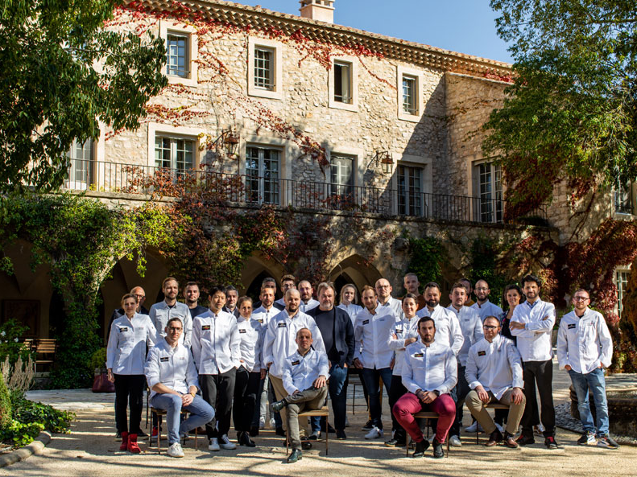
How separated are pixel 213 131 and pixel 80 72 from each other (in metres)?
9.27

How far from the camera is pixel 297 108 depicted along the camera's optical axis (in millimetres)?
20738

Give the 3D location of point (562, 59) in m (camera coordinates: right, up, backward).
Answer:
(5.08, 3.72, -17.01)

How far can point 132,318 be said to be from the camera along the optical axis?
864 cm

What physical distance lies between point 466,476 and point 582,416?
2.23 meters

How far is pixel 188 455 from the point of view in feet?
25.7

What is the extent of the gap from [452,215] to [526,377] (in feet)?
45.8

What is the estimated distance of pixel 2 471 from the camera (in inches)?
279

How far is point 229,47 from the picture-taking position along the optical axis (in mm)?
19920

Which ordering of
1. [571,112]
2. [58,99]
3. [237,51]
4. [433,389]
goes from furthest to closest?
[237,51] → [571,112] → [58,99] → [433,389]

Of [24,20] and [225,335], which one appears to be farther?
[24,20]

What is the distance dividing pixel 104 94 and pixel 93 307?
627 cm

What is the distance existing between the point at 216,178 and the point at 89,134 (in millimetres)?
8011

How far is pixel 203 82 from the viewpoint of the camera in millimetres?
19471

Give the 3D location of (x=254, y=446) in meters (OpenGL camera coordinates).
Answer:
(-0.65, -2.12, -8.32)

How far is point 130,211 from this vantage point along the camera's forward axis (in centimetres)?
1640

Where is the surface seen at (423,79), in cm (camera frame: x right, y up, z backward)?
(291, 443, -2273)

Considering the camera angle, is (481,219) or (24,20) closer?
(24,20)

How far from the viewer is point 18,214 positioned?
50.3 feet

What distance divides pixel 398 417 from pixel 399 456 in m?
0.38

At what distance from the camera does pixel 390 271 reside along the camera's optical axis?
19380 millimetres

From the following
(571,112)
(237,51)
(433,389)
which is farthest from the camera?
(237,51)

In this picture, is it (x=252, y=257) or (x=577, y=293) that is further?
(x=252, y=257)
